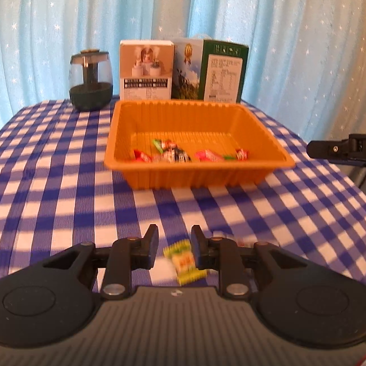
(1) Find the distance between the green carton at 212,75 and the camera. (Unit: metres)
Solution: Close to 0.435 metres.
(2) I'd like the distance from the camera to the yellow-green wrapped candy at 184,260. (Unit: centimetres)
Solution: 21.3 centimetres from the camera.
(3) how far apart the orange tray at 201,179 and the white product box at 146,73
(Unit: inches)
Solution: The distance is about 13.1 inches.
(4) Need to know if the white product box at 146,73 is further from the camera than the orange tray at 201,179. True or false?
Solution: true
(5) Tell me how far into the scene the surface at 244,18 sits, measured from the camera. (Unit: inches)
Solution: Somewhere near 22.5 inches.
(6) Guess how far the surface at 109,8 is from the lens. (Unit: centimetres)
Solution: About 53.7 centimetres.
